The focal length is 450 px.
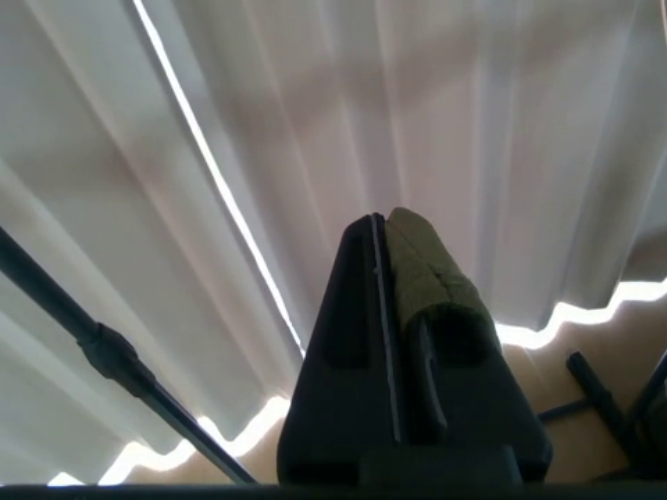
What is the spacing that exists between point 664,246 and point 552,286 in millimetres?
280

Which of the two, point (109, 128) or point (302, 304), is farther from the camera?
point (302, 304)

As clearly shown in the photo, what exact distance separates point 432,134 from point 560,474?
794 millimetres

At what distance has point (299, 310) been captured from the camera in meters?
0.892

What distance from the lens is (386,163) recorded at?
70.9 centimetres

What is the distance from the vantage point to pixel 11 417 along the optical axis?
37.46 inches

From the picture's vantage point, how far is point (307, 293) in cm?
87.1

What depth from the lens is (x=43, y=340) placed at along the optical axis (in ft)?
2.684

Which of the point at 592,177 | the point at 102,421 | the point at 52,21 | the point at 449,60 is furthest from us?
the point at 102,421

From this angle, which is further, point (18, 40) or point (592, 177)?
point (592, 177)

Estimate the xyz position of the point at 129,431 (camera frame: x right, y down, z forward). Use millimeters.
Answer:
(-483, 432, 1083)

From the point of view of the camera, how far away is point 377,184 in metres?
0.724

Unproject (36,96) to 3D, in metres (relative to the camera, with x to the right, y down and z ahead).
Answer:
(-0.347, -0.180, 0.538)

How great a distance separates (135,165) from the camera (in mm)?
631

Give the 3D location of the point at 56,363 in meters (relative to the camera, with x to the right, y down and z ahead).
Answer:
(-0.529, 0.217, 0.875)

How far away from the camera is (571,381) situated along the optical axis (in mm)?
1062

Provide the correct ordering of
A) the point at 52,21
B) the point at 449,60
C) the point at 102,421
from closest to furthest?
the point at 52,21 < the point at 449,60 < the point at 102,421

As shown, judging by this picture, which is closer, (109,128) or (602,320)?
(109,128)

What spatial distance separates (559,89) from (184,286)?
2.282 ft

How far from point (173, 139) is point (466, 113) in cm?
41.9

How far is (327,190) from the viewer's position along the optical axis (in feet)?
2.364

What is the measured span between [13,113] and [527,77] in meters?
0.677

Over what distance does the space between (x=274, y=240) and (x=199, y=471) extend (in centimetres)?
69.2
